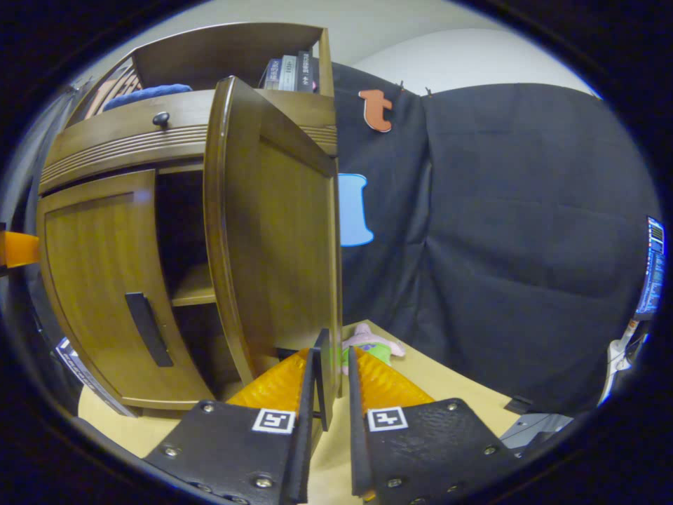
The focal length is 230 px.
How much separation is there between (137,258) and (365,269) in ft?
2.58

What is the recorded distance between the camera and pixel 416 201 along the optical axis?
39.50 inches

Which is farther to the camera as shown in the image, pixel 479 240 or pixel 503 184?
pixel 479 240

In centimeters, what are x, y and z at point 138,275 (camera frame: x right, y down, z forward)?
(-27.0, 3.3, 21.8)

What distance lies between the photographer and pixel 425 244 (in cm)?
107.2

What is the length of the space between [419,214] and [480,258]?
1.211 feet

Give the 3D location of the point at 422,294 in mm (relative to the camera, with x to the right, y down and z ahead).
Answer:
(461, 255, 1126)

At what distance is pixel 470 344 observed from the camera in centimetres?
87.1

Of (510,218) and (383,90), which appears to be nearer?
(510,218)

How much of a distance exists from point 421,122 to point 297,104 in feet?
3.18

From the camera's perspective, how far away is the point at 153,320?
22.7 cm

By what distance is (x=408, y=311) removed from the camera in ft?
3.66

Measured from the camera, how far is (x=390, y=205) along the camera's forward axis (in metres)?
0.91

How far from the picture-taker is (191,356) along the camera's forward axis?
0.27m

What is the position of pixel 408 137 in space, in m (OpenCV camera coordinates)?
(0.350, -0.631, 0.924)

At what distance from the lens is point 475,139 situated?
0.75 metres

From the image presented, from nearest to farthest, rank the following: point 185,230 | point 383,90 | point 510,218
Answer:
point 185,230
point 510,218
point 383,90

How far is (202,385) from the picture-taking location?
0.29 metres

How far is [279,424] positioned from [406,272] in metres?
1.05

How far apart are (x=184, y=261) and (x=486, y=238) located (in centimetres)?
106.6

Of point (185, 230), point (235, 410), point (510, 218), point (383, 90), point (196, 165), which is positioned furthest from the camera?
point (383, 90)

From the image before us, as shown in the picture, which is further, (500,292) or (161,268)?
(500,292)

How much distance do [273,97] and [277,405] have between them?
40.7 cm
